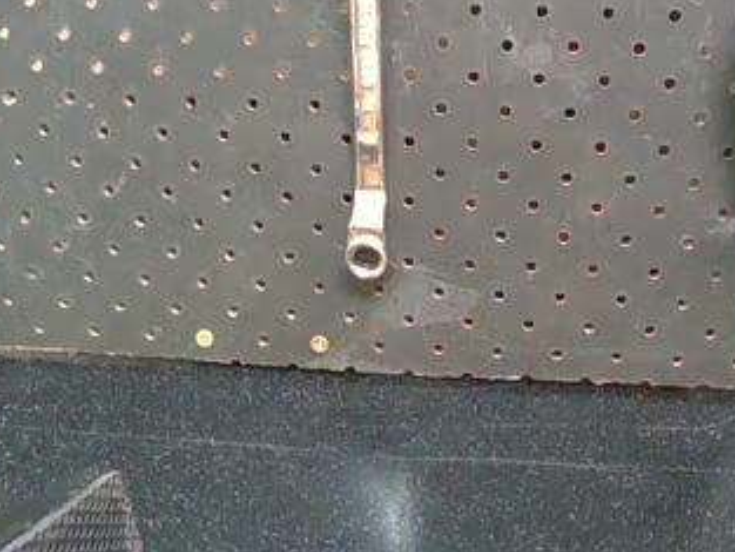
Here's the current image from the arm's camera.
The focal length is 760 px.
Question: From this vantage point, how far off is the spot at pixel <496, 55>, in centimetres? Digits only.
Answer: 29.3

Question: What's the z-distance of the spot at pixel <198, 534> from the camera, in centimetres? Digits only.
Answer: 28.7

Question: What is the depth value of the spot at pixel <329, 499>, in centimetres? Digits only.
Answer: 29.4

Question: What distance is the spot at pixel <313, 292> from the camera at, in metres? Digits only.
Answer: 0.341

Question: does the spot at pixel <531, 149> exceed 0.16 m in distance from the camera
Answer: Yes

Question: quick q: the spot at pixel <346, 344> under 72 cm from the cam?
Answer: Yes

